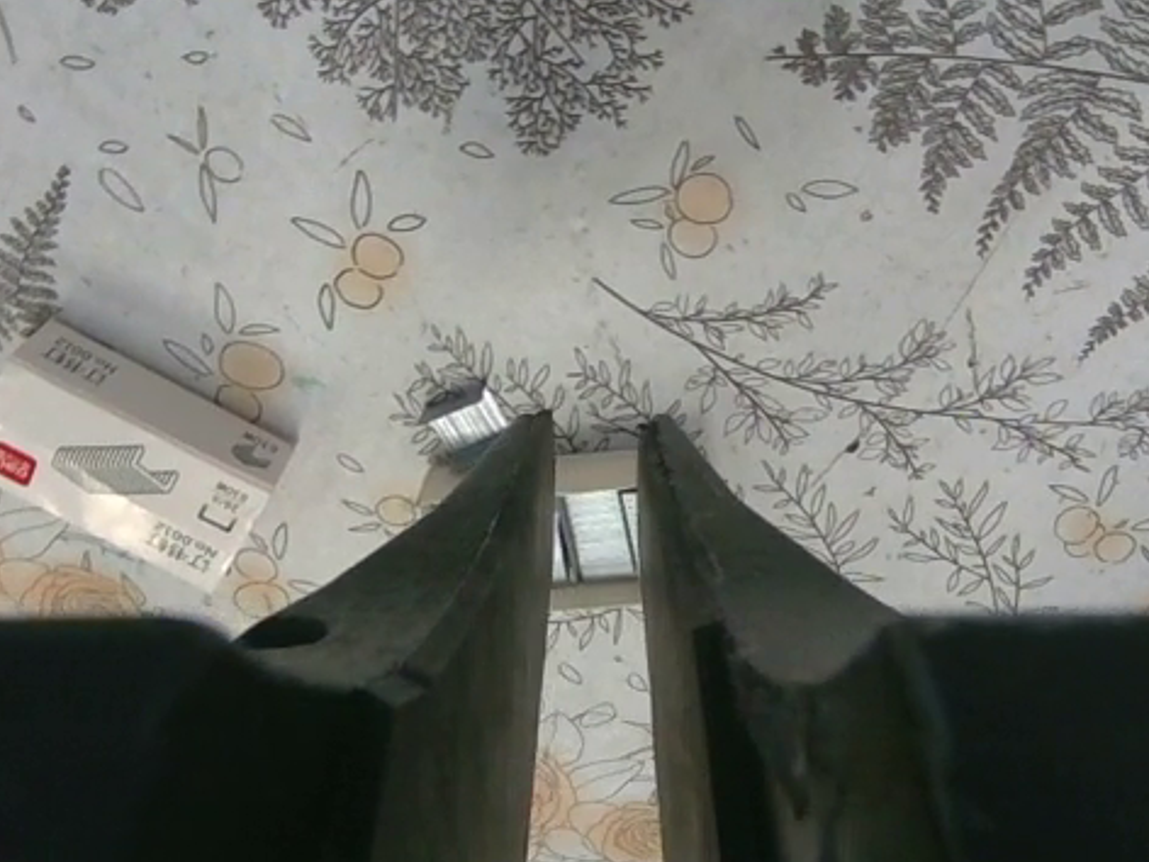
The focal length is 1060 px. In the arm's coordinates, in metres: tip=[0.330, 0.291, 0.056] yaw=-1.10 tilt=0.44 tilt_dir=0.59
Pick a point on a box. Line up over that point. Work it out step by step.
Box: pixel (105, 441)
Going straight down, the gripper lands at: (612, 286)
Offset right in the picture ~ -0.095 m
Offset up in the picture ~ -0.026 m
Picture right, in the arm's axes = (cos(yaw), sin(yaw)) = (cos(-1.10), sin(-1.10)) = (0.454, -0.891)
Picture up, in the arm's axes = (-sin(yaw), cos(yaw)) = (0.891, 0.454)
Move = offset right * picture right + offset up * picture up = -0.095 * (0.454, -0.891) + (-0.026) * (0.891, 0.454) = (-0.066, 0.073) m
Target = tip + move = (0.330, 0.291) + (-0.066, 0.073) = (0.264, 0.364) m
Length of the move = sqrt((-0.066)**2 + 0.073**2) = 0.098 m
Lined up before moving (within 0.02 m)? 0.098 >= 0.02, so no
